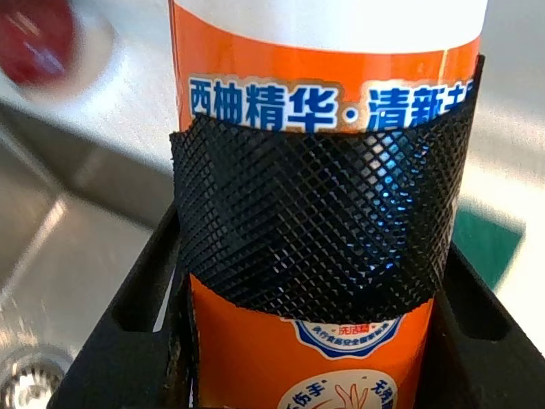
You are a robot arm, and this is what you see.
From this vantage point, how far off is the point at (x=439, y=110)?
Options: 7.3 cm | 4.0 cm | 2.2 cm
7.3 cm
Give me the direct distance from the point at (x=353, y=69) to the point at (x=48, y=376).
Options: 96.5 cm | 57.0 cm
57.0 cm
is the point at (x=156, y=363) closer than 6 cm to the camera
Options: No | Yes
No
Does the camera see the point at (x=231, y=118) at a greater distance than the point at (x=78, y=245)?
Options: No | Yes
No
